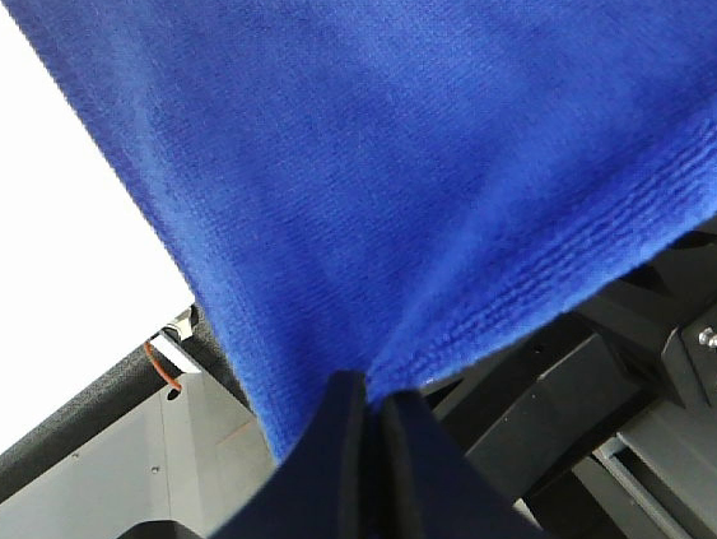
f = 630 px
Input: I'm trying to figure out if the surface at (1, 330) or the surface at (361, 432) is closer to the camera. Which?
[A] the surface at (361, 432)
[B] the surface at (1, 330)
Output: [A]
Input: How far is the surface at (620, 478) from the surface at (334, 422)?
[A] 36.9 centimeters
[B] 23.3 centimeters
Output: [A]
Input: How far is it from the surface at (243, 464) over to the surface at (361, 432)?
[A] 43.5 centimeters
[B] 90.6 centimeters
Output: [B]
Input: What's the distance to the surface at (334, 422) from the camera position?
[A] 15.4 centimeters
[B] 9.6 centimeters
Output: [B]
Input: i need the depth for the surface at (620, 478)
[A] 9.0 centimeters
[B] 40.5 centimeters
[C] 19.0 centimeters
Output: [B]
Input: Say the depth of the surface at (213, 463).
[A] 90.8 centimeters
[B] 173.6 centimeters
Output: [A]
Input: How far away does the surface at (10, 302) sit from the point where this was shot?
[A] 39.7 centimeters
[B] 22.1 centimeters
[C] 12.3 centimeters
Output: [B]
Input: Check whether the distance from the camera to the surface at (243, 464) is below 200 centimeters.
[A] No
[B] Yes
Output: [B]
